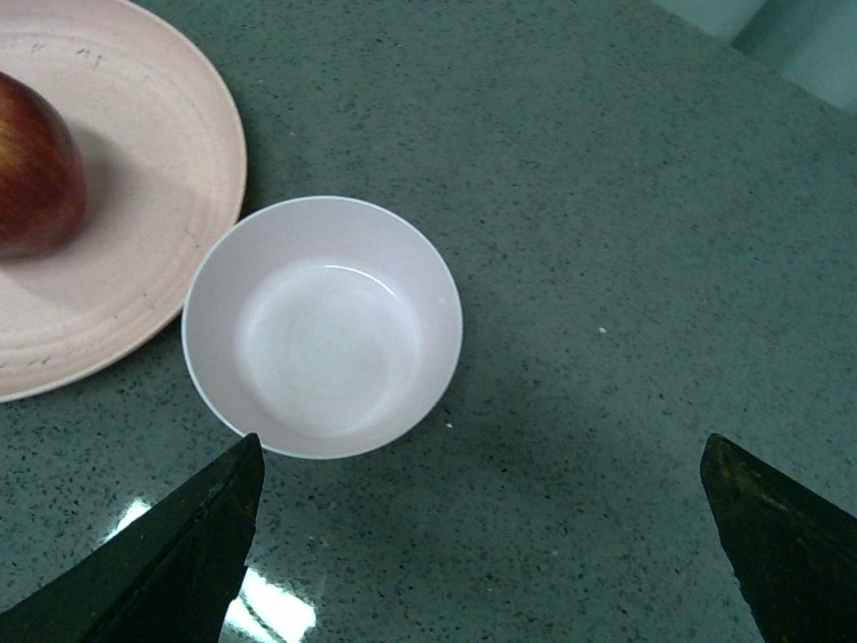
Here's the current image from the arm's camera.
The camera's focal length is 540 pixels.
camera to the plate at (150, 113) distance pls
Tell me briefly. Estimated at 28.5 cm.
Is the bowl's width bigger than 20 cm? No.
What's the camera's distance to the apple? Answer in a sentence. It's 22.0 cm away.
